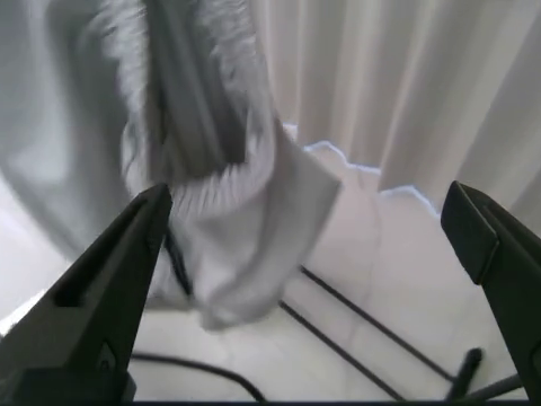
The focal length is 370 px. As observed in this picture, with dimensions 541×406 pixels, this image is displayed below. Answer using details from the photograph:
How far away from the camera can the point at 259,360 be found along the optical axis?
3.586ft

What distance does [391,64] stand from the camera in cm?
114.2

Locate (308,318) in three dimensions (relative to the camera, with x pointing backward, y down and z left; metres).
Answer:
(-1.163, 0.367, -0.119)

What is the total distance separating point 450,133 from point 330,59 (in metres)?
0.480

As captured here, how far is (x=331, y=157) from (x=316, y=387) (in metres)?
0.901

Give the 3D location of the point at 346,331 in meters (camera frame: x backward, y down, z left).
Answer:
(-1.134, 0.398, -0.236)

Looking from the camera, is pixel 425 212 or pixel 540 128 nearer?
pixel 540 128

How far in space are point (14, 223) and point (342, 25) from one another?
1397 millimetres

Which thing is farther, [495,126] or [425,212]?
[425,212]

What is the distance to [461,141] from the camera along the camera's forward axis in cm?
111.3

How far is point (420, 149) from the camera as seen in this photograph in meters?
1.269

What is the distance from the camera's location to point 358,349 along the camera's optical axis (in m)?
1.100

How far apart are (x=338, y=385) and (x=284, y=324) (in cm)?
23.6

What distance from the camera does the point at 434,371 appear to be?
1049 millimetres

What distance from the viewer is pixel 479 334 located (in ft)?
3.621

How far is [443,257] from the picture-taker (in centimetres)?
126.5

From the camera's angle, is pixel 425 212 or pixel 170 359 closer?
pixel 170 359

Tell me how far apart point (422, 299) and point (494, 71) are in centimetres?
70.8

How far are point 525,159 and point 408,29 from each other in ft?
1.637

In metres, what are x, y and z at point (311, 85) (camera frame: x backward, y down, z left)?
(-1.366, -0.443, -0.153)

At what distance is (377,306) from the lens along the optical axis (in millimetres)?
1173
